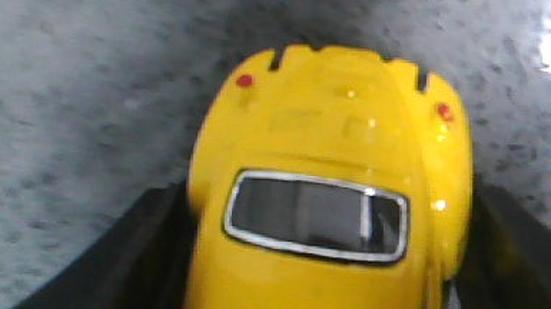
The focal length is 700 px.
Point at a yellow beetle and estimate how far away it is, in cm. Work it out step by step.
Location: (329, 179)
Endpoints: (197, 241), (458, 262)
Apparent size = sqrt((458 - 197)^2 + (262 - 241)^2) = 262 px
Real size ≈ 4.0 cm
Depth = focal length * real size / apparent size = 700 * 4.0 / 262 = 10.7 cm
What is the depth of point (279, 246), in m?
0.097
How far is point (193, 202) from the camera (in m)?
0.112
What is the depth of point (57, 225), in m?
0.150
